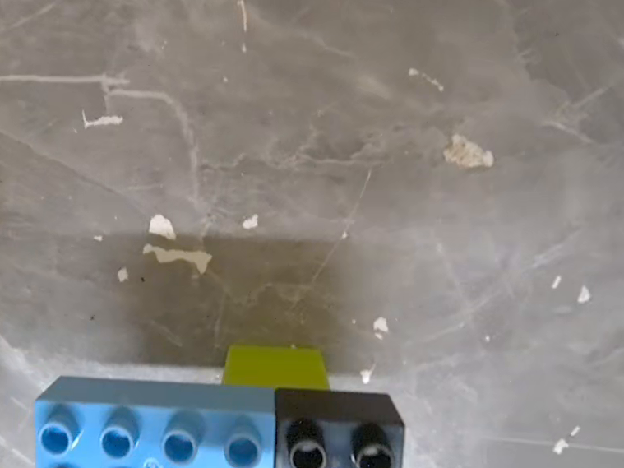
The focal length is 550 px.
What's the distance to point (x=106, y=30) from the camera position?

18.3 cm

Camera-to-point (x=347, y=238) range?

19.6 cm

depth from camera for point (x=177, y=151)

18.9 cm

